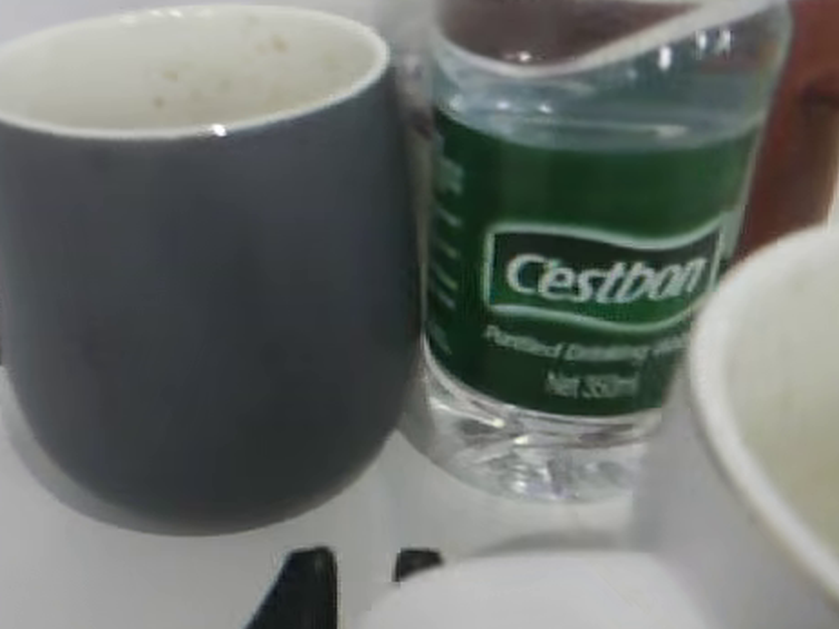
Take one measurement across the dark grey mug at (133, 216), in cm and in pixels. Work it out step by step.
Actual size ≈ 11.0 cm
Edges: (111, 17), (168, 531)
Size in pixels = √((168 − 111)² + (531 − 17)²) = 517 px
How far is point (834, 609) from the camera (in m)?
0.064
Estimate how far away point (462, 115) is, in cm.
15.3
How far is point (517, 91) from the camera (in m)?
0.145
